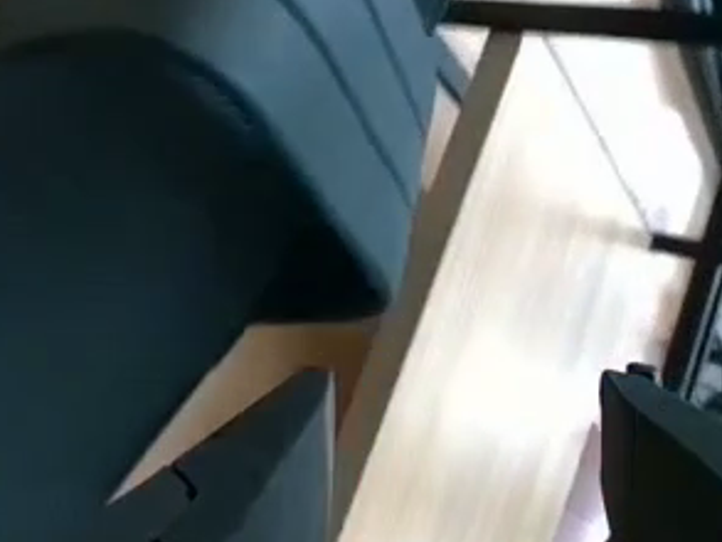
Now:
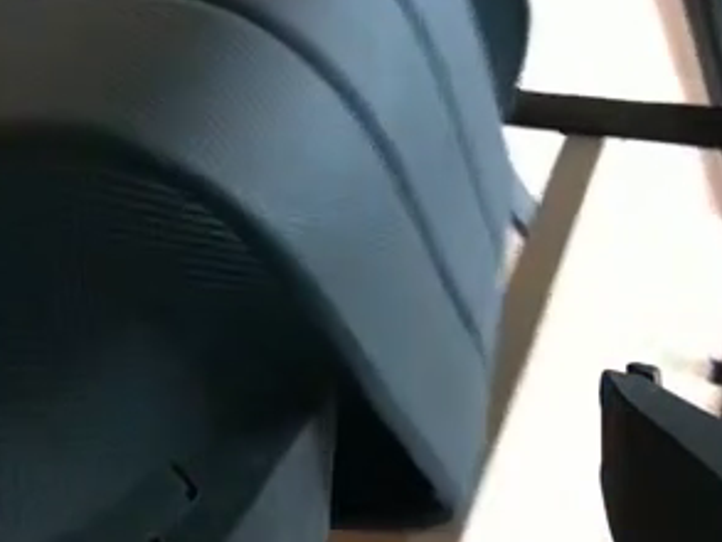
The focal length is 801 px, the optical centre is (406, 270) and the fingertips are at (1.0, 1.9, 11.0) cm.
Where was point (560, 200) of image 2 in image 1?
[488, 86]
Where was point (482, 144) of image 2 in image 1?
[403, 38]
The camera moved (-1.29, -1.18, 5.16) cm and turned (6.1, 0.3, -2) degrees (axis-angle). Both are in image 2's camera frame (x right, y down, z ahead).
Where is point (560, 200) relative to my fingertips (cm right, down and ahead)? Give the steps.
Same point in image 1: (488, 86)
Lens distortion: small
Without the rotation = (488, 86) rotated by (-6.1, -0.3, 2) degrees = (487, 177)
Disparity in x = 487 - 560 = -73 px
Pixels from centre = 487 - 406 = 81 px
Depth = (focal length · move right - pixels from centre · move ahead) / disparity = (801 · (-1.29) - 81 · 5.16) / (-73) = (-1033.29 - 417.96) / (-73) = -1451.25 / (-73) = 19.9 cm
Right of the camera = (x - centre x) · depth / focal length = (560 - 406) · 19.9 / 801 = 3.8 cm
Down from the camera = (y - centre y) · depth / focal length = (200 - 270) · 19.9 / 801 = -1.7 cm
Offset = (right, down, depth) - fingertips = (3.8, -1.7, 19.9) - (1.0, 1.9, 11.0) = (2.8, -3.6, 8.9) cm
Between the fingers? no
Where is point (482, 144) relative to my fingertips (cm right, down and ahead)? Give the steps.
Same point in image 1: (403, 38)
Lens distortion: small
Without the rotation = (403, 38) rotated by (-6.1, -0.3, 2) degrees = (405, 128)
Disparity in x = 405 - 482 = -77 px
Pixels from centre = 405 - 406 = -1 px
Depth = (focal length · move right - pixels from centre · move ahead) / disparity = (801 · (-1.29) - (-1) · 5.16) / (-77) = (-1033.29 - (-5.16)) / (-77) = -1028.13 / (-77) = 13.4 cm
Right of the camera = (x - centre x) · depth / focal length = (482 - 406) · 13.4 / 801 = 1.3 cm
Down from the camera = (y - centre y) · depth / focal length = (144 - 270) · 13.4 / 801 = -2.1 cm
Offset = (right, down, depth) - fingertips = (1.3, -2.1, 13.4) - (1.0, 1.9, 11.0) = (0.3, -4.0, 2.4) cm
Between the fingers? no
